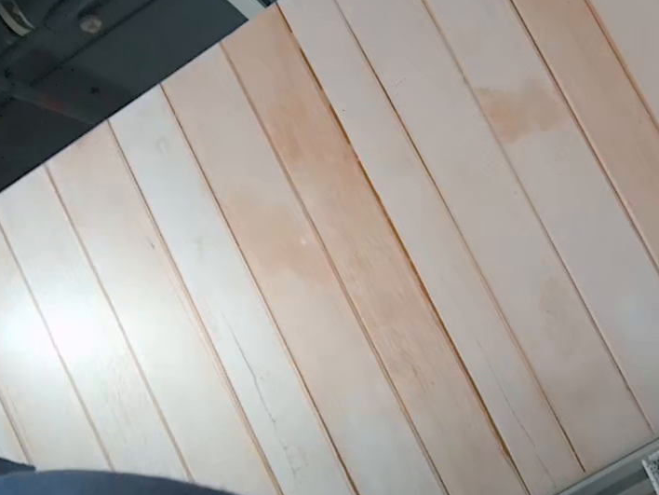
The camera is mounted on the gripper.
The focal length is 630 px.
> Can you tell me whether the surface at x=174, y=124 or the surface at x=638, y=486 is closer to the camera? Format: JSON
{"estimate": "surface at x=638, y=486"}
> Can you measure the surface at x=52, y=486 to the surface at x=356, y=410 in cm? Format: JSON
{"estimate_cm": 45.7}
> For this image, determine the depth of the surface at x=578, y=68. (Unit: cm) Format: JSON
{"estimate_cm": 49.8}
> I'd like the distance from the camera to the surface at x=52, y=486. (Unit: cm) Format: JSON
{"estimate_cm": 13.0}
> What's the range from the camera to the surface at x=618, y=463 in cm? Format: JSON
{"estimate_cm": 46.3}
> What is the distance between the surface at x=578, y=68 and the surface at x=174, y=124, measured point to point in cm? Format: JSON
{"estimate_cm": 38.1}
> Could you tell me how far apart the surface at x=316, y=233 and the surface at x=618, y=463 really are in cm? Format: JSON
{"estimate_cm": 32.4}
